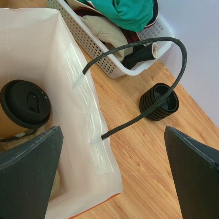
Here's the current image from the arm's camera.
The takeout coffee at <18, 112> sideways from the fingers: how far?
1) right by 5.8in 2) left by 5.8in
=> 2) left by 5.8in
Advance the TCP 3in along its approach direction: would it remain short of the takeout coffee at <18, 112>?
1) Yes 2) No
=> 1) Yes
